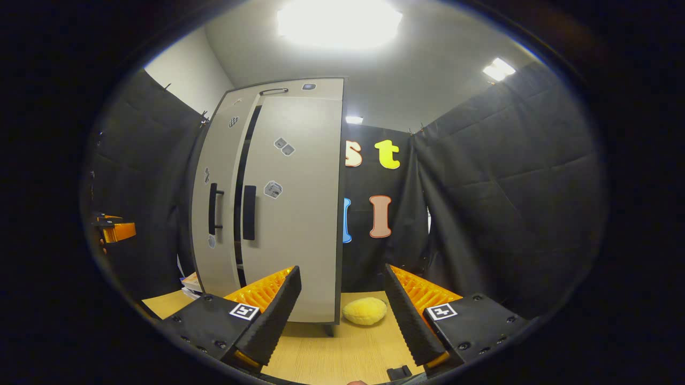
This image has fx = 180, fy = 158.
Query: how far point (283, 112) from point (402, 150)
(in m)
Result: 1.065
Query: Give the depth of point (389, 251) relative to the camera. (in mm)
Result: 1052
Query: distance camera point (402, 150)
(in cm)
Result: 123.1
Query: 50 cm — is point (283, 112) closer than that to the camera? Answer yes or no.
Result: Yes.
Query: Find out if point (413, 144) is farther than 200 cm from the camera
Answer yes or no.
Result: No.
